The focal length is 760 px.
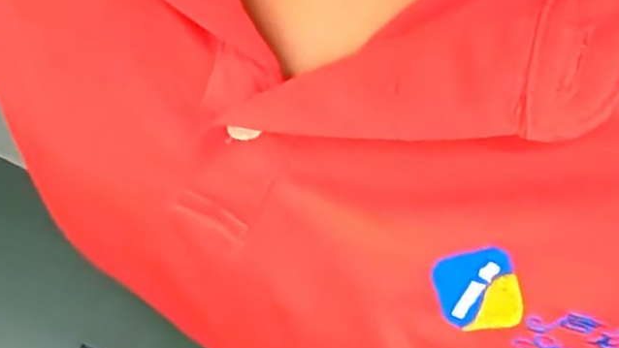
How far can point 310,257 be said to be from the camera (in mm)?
247

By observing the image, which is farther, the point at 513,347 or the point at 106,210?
the point at 106,210

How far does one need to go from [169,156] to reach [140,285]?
7.0 cm

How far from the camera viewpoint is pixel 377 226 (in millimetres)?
229

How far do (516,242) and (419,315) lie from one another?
1.61 inches

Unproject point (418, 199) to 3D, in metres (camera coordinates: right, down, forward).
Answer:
(0.031, 0.007, 0.220)

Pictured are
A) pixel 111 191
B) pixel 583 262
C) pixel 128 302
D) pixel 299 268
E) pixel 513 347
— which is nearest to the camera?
pixel 583 262

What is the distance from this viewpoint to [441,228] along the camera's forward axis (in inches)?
8.63

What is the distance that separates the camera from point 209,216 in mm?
262

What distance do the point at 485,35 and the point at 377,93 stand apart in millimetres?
31

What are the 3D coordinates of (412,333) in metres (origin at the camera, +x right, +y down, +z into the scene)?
(0.032, 0.050, 0.238)

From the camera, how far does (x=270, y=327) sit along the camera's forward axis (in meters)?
0.266

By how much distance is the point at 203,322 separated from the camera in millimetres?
288

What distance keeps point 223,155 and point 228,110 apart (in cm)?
1.9

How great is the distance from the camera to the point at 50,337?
39.4cm

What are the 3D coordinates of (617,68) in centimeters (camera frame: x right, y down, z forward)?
(6.5, -2.2, 16.7)

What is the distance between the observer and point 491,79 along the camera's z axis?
7.16 inches

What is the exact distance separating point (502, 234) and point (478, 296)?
0.022m

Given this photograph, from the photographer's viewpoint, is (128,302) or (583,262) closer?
(583,262)

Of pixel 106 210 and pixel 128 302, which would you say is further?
pixel 128 302

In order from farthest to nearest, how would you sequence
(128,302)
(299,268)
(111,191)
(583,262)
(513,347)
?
(128,302)
(111,191)
(299,268)
(513,347)
(583,262)

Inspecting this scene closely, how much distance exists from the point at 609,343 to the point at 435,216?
0.058 meters

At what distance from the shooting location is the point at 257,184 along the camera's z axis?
247 mm
